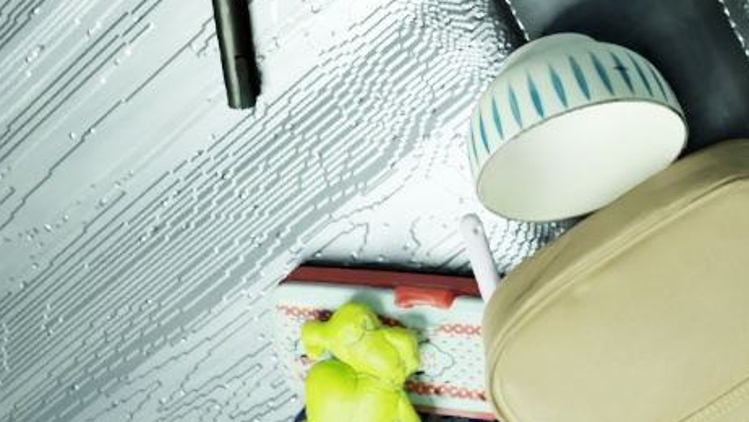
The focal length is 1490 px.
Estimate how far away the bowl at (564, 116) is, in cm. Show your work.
Opposite edges: (467, 127), (687, 127)
True span ≈ 11.6 cm
Span in pixels = 687 - 467 = 220 px
Depth = focal length · true span / span in pixels = 1490 · 11.6 / 220 = 78.6 cm
